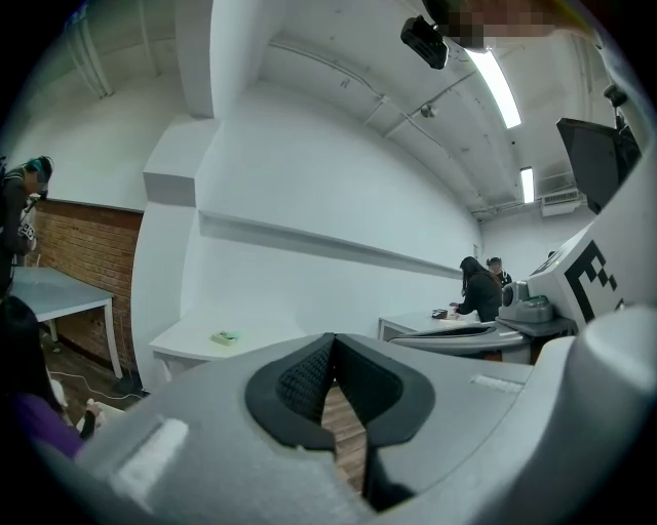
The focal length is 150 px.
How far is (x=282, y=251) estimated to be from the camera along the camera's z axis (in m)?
1.22

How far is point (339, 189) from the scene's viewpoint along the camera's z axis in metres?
1.31

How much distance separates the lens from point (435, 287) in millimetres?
2190

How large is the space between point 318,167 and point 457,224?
2.87m

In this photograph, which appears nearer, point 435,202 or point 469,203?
point 435,202

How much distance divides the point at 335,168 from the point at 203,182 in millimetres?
1070

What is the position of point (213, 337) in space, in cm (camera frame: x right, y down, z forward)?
(-57.2, 38.4, 60.2)

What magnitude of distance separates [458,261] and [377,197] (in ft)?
7.13

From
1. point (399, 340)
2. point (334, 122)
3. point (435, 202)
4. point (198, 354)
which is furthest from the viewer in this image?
point (435, 202)

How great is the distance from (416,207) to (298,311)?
1884mm

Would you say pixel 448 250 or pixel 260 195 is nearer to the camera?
pixel 260 195

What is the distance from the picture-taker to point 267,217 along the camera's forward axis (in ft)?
3.35

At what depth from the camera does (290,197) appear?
3.618ft

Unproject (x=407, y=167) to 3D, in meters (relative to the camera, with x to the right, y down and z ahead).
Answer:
(1.069, -1.284, 1.849)

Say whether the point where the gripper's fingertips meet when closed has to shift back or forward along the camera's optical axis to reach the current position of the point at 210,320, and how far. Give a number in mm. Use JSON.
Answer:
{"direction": "forward", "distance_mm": 737}

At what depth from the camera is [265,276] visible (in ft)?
3.74

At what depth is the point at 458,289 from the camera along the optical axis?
2657 millimetres

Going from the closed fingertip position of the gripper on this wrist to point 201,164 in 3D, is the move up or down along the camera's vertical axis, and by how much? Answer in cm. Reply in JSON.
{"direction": "up", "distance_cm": 63.3}

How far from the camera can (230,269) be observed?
3.375ft

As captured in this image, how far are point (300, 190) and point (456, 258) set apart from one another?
281.9 cm

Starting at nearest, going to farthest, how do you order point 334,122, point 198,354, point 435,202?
point 198,354 → point 334,122 → point 435,202

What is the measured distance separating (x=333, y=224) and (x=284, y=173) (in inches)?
21.91

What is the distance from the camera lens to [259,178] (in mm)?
1002

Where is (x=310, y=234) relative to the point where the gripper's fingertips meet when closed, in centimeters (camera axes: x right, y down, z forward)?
(-16.8, -25.7, 112.7)

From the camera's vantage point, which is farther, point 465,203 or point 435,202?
point 465,203

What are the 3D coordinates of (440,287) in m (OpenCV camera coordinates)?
(1.863, 0.478, 2.271)

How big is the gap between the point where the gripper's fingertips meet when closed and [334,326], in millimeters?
1380
